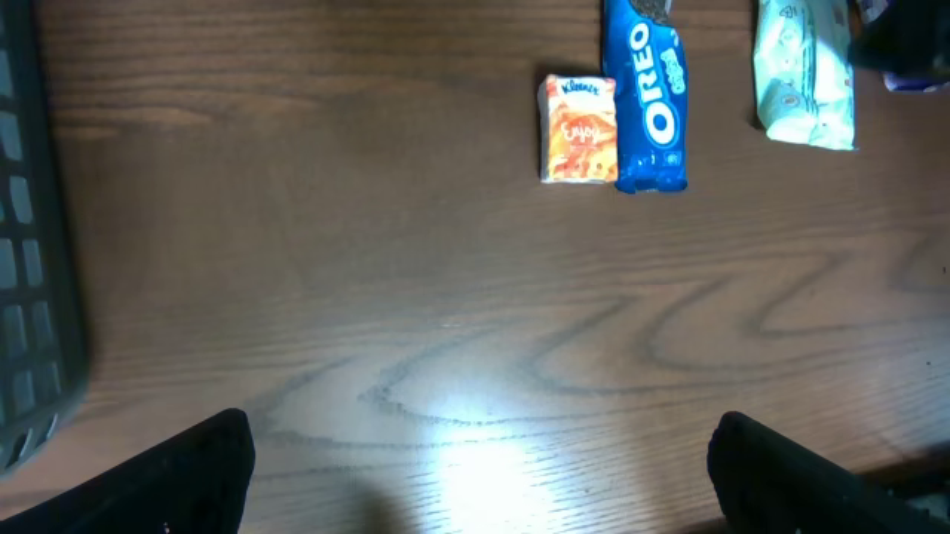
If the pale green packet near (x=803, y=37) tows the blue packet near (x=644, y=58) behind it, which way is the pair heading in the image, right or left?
right
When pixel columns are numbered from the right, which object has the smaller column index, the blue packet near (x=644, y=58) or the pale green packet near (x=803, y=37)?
the pale green packet
